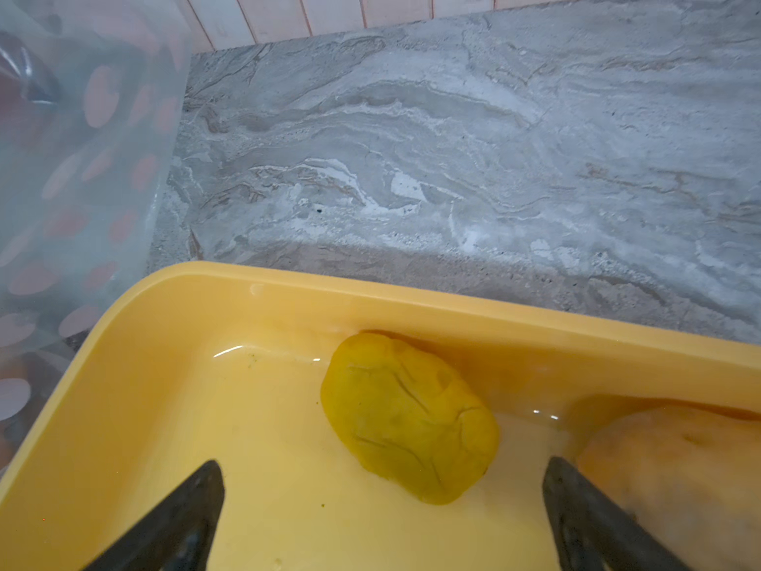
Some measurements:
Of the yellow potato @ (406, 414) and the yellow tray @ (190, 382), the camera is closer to the yellow potato.
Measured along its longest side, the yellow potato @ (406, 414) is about 8.3 cm.
